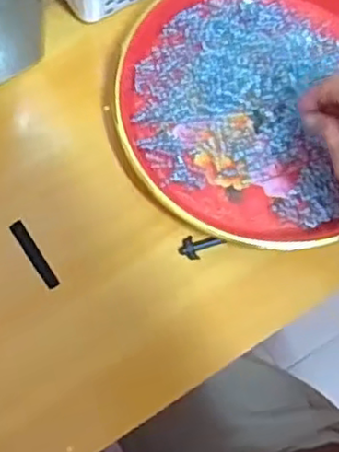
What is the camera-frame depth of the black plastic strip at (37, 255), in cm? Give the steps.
Opposite edges: (14, 222), (56, 289)
Actual size across the line of sight ~ 5.6 cm
Size in the image = sqrt((56 - 14)**2 + (289 - 222)**2) = 79 px
Focal length ~ 650 px
Distance from the camera = focal length * actual size / size in the image = 650 * 5.6 / 79 = 46.1 cm
